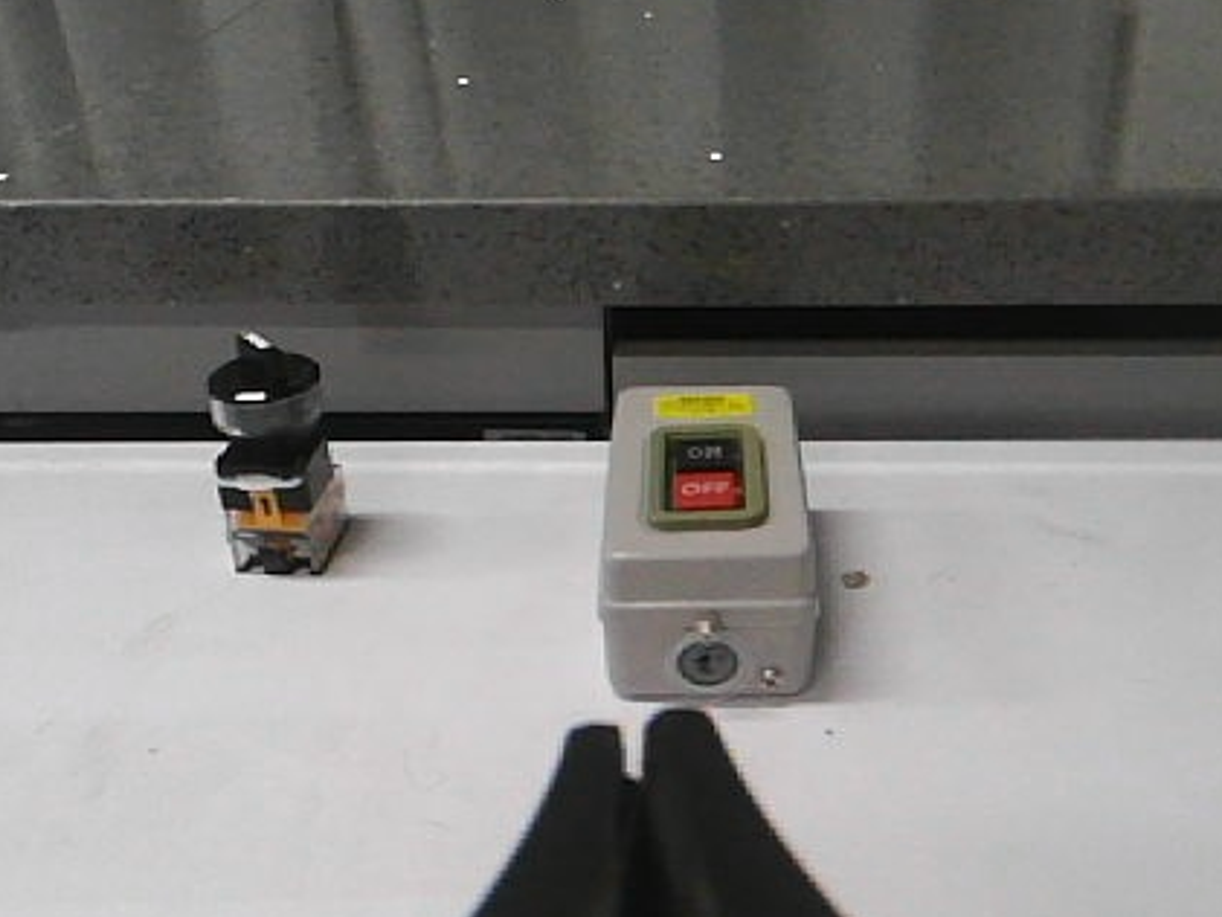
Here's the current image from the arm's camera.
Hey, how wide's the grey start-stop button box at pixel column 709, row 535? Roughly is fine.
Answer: 6 centimeters
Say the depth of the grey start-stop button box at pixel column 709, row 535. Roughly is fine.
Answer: 38 centimeters
